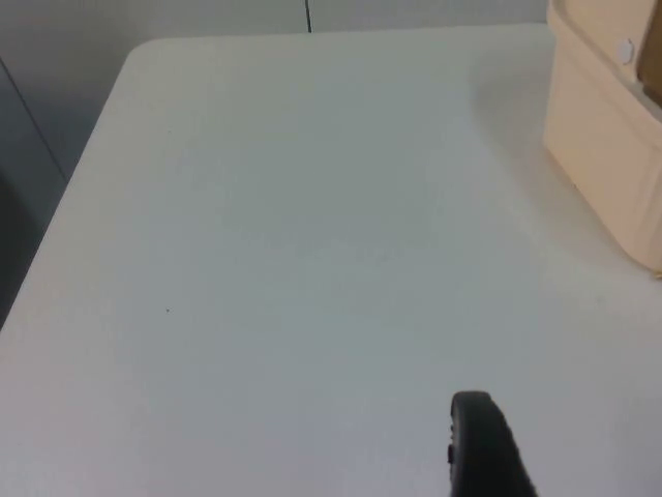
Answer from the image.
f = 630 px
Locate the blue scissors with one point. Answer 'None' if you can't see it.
None
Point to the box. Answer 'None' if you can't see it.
[605, 145]
